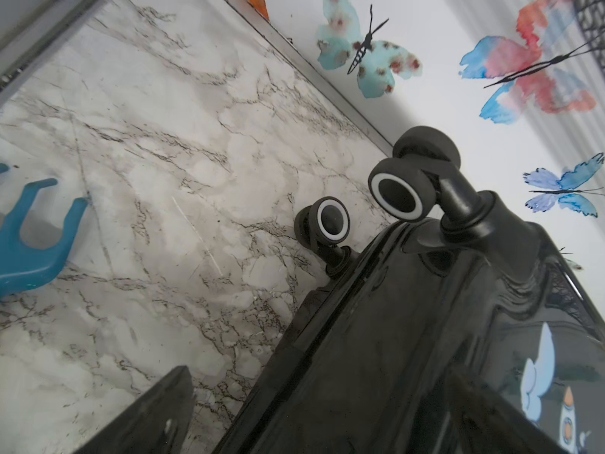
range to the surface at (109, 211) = 9.6 inches
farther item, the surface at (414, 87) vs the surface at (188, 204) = The surface at (414, 87)
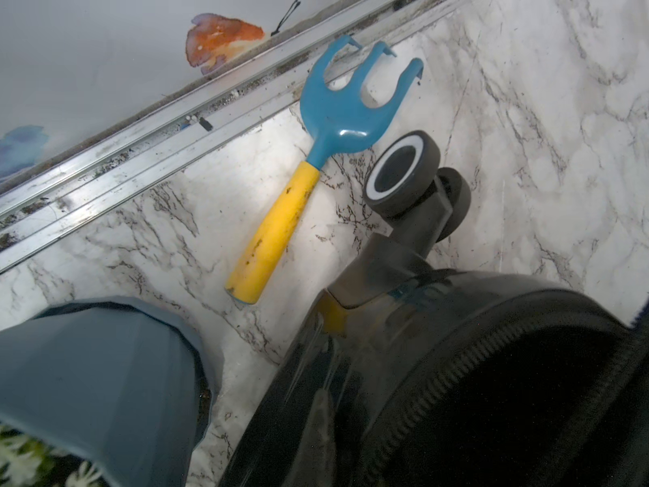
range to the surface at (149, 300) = 7.9 inches
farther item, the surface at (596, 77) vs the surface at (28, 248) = The surface at (596, 77)
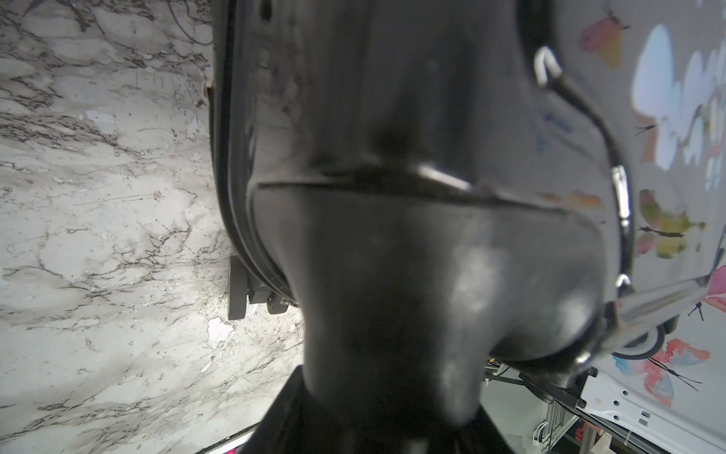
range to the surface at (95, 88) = 7.2 inches
